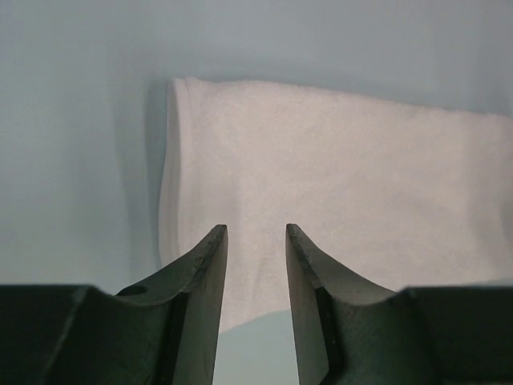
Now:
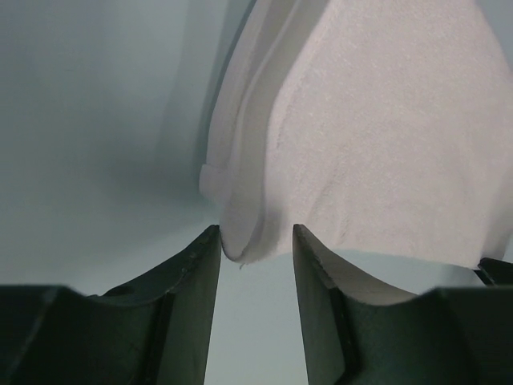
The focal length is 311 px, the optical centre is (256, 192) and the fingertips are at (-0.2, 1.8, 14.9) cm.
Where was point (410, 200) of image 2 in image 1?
[361, 244]
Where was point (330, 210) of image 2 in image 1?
[269, 280]
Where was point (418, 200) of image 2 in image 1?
[370, 242]
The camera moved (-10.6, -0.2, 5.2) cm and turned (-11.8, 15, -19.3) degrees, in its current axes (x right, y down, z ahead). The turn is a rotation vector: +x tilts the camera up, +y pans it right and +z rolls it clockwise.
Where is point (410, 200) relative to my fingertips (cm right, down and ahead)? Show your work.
Match in image 1: (361, 244)
Lens distortion: small
Without the rotation = (361, 244) rotated by (11.8, -15, 19.3) degrees = (265, 196)
Shift in x = 265 - 410 = -145 px
Pixels from centre = 265 - 256 = 9 px
Depth = (focal length * move right - pixels from centre * move ahead) / shift = (311 * (-10.6) - 9 * 5.2) / (-145) = (-3296.6 - 46.8) / (-145) = -3343.4 / (-145) = 23.1 cm
Right of the camera ~ 11.6 cm
Down from the camera ~ 0.6 cm
From the fingertips = (right, down, depth) - fingertips = (11.6, 0.6, 23.1) - (-0.2, 1.8, 14.9) = (11.8, -1.2, 8.2) cm
Between the fingers? no
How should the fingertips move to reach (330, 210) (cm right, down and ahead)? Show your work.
Match in image 1: (269, 280)
Lens distortion: small
Without the rotation = (269, 280) rotated by (11.8, -15, 19.3) degrees = (169, 202)
Shift in x = 169 - 330 = -161 px
Pixels from centre = 169 - 256 = -87 px
Depth = (focal length * move right - pixels from centre * move ahead) / shift = (311 * (-10.6) - (-87) * 5.2) / (-161) = (-3296.6 - (-452.4)) / (-161) = -2844.2 / (-161) = 17.7 cm
Right of the camera = (x - centre x) * depth / focal length = (330 - 256) * 17.7 / 311 = 4.2 cm
Down from the camera = (y - centre y) * depth / focal length = (210 - 192) * 17.7 / 311 = 1.0 cm
From the fingertips = (right, down, depth) - fingertips = (4.2, 1.0, 17.7) - (-0.2, 1.8, 14.9) = (4.4, -0.8, 2.8) cm
Between the fingers? no
